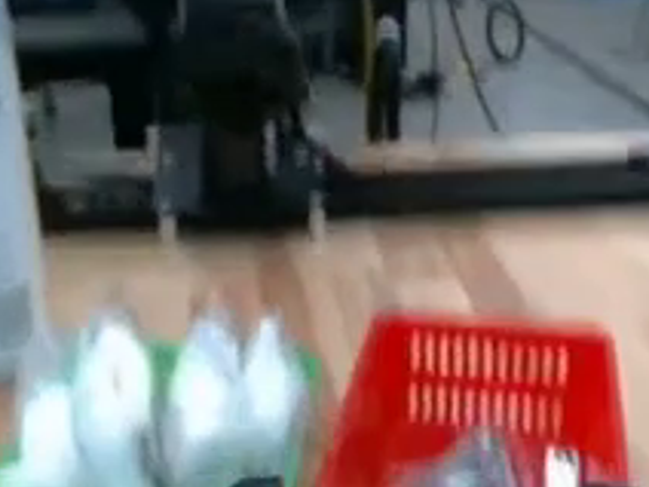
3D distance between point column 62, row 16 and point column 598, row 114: 329 cm
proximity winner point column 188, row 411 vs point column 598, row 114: point column 188, row 411
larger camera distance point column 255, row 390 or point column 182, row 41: point column 182, row 41
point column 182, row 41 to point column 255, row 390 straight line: 35 cm
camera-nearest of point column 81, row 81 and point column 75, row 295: point column 75, row 295
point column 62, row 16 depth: 113 cm
